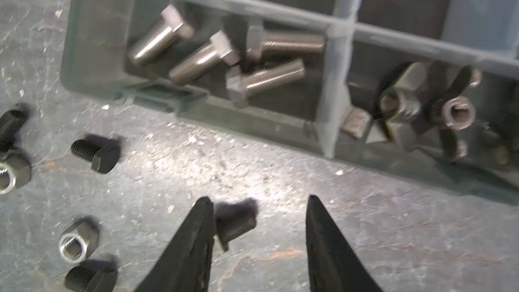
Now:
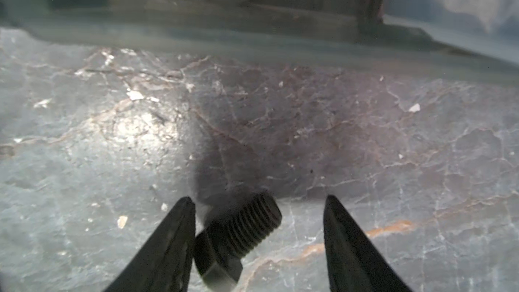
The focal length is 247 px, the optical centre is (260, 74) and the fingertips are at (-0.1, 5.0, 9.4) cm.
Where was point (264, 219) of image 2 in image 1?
[246, 222]
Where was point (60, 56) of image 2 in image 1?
[163, 115]
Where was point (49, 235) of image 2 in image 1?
[132, 208]
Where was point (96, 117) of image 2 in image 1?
[172, 147]
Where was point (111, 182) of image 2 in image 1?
[170, 184]
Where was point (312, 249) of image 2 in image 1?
[275, 254]
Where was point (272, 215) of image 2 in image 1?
[253, 221]
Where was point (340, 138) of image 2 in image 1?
[295, 182]
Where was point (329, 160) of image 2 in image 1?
[288, 195]
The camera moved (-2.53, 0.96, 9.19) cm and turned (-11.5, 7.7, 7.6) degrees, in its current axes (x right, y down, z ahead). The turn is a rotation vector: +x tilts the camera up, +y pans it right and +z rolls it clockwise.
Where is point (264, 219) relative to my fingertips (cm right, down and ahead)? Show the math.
Match in image 1: (246, 222)
Lens distortion: small, but non-square pixels can throw off triangulation
Depth ≈ 9.9 cm
Right of the camera ≈ 0.2 cm
Down from the camera ≈ 5.5 cm
Offset = (right, down, depth) - fingertips = (0.2, 5.5, 9.9) - (-0.1, 5.0, 9.4) = (0.3, 0.5, 0.5) cm
Between the fingers? yes
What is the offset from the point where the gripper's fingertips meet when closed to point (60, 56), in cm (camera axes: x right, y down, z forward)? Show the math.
Match in image 1: (163, 115)
Lens distortion: small
Without the rotation = (163, 115) rotated by (11.5, -7.7, -7.6) degrees = (128, 81)
Disparity in x = 128 - 60 = 68 px
Pixels from centre = 128 - 260 = -132 px
Depth = (focal length · move right - pixels from centre · move ahead) / disparity = (247 · (-2.53) - (-132) · 9.19) / 68 = (-624.91 - (-1213.08)) / 68 = 588.17 / 68 = 8.6 cm
Right of the camera = (x - centre x) · depth / focal length = (60 - 260) · 8.6 / 247 = -7.0 cm
Down from the camera = (y - centre y) · depth / focal length = (56 - 74) · 8.6 / 247 = -0.6 cm
Offset = (right, down, depth) - fingertips = (-7.0, -0.6, 8.6) - (-0.1, 5.0, 9.4) = (-6.9, -5.6, -0.8) cm
Between the fingers? no
